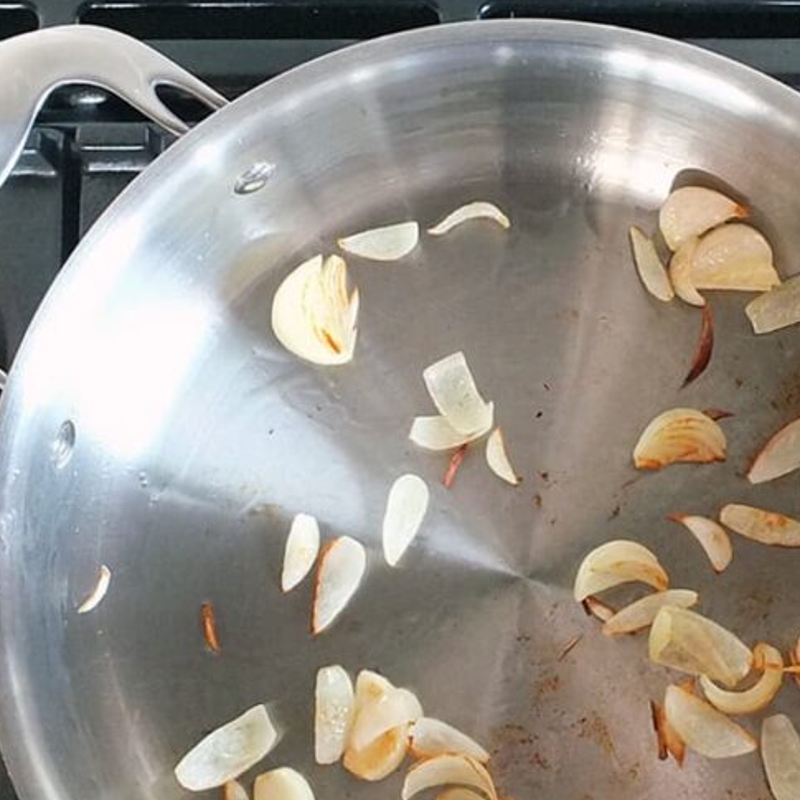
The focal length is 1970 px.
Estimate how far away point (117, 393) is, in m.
0.566
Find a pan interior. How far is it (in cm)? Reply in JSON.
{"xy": [492, 564], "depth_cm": 58.1}
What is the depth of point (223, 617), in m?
0.579
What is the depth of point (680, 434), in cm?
57.7
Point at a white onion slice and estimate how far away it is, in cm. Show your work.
Location: (317, 310)
Edge pixels: (315, 254), (320, 365)
Size in the image = √((320 − 315)² + (365 − 254)²) = 111 px
True size ≈ 3.3 cm
Depth = focal length × true size ÷ size in the image = 1970 × 3.3 ÷ 111 = 58.6 cm
